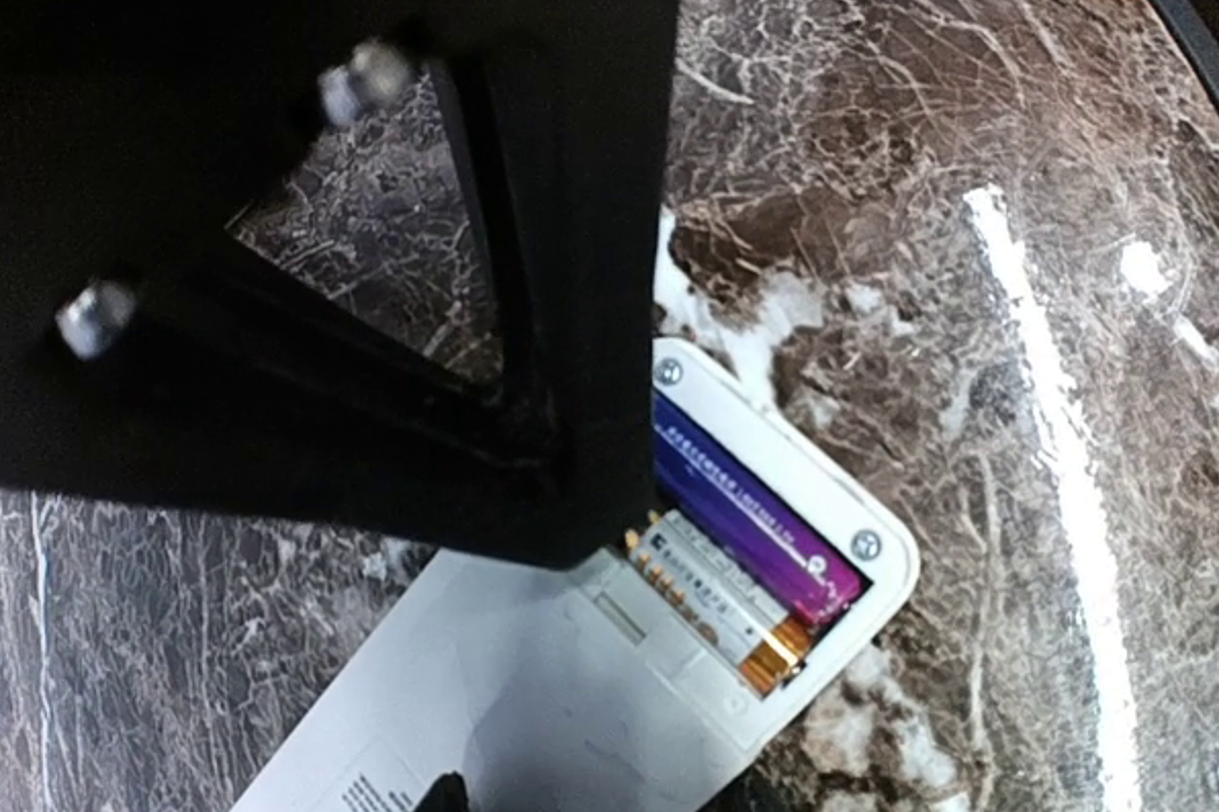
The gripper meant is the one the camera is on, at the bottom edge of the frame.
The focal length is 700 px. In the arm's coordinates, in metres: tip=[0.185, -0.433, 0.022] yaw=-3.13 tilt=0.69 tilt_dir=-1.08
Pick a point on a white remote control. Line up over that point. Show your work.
White remote control: pixel (540, 735)
Spot straight below the gripper: (601, 801)
Offset right in the picture ≈ -0.007 m
Offset up in the picture ≈ 0.011 m
Picture right, in the arm's axes = (cos(yaw), sin(yaw)) = (cos(-3.13), sin(-3.13)) = (-1.000, -0.012)
Picture up, in the arm's axes = (-sin(yaw), cos(yaw)) = (0.012, -1.000)
Move = offset right × picture right + offset up × picture up = -0.007 × (-1.000, -0.012) + 0.011 × (0.012, -1.000) = (0.007, -0.011) m
Target = tip + move = (0.185, -0.433) + (0.007, -0.011) = (0.192, -0.444) m
Distance to move = √(0.007² + (-0.011)²) = 0.013 m
Lined up before the move (within 0.02 m)? 0.013 < 0.02, so yes
